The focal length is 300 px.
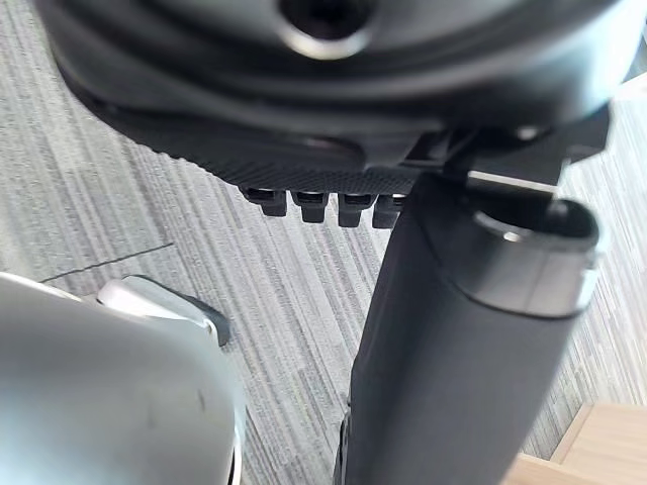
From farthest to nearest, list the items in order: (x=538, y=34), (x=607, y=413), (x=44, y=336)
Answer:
(x=607, y=413) > (x=44, y=336) > (x=538, y=34)

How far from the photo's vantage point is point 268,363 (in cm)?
60.1

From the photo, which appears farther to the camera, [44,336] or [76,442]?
[76,442]

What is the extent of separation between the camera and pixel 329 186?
0.079 meters

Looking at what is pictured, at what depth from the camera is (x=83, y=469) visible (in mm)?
113

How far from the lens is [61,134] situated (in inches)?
19.04

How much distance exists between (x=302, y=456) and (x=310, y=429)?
0.160 ft

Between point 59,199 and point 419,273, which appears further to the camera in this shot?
point 59,199

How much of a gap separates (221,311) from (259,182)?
547 millimetres

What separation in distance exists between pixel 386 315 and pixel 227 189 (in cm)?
62.2

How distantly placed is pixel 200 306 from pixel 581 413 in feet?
4.663

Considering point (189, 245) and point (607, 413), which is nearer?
point (189, 245)

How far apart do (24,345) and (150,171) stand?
54.9cm

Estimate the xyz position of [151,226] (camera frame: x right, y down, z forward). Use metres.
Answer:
(-0.325, -0.054, 0.531)

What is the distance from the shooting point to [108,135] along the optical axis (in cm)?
51.9

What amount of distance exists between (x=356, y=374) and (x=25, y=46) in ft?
2.465

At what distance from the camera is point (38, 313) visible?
9.9cm

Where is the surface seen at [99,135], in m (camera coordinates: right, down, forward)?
(-0.403, -0.207, 0.512)

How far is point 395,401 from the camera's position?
0.182 feet

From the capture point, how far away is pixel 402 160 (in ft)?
0.173

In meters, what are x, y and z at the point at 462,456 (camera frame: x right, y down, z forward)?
(0.023, 0.036, 0.054)

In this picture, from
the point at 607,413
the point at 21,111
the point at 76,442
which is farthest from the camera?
the point at 607,413

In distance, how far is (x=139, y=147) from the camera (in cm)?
54.2
